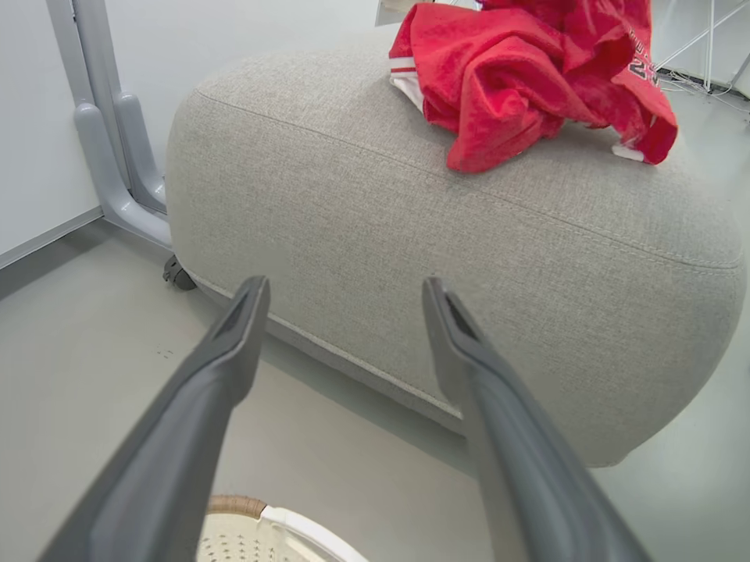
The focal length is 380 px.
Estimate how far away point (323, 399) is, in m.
0.494
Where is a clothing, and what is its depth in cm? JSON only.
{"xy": [507, 69], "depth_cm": 25.0}
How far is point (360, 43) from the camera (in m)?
0.456
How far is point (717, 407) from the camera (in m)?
0.569
